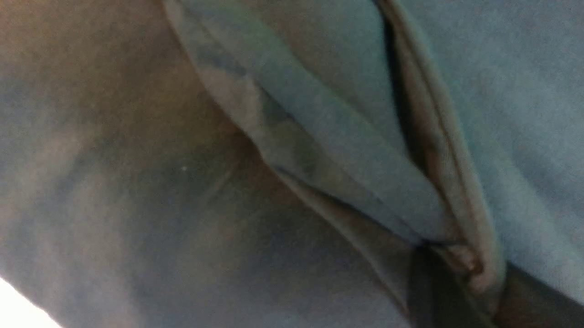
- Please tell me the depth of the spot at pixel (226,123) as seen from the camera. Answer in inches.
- 4.6 in
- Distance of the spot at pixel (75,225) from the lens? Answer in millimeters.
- 116 mm
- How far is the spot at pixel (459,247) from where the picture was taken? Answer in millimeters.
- 109 mm
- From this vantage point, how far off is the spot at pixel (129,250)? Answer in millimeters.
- 116 mm
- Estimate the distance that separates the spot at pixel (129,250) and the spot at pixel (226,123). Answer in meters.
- 0.045 m
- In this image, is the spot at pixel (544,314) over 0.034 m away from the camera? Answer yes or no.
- Yes
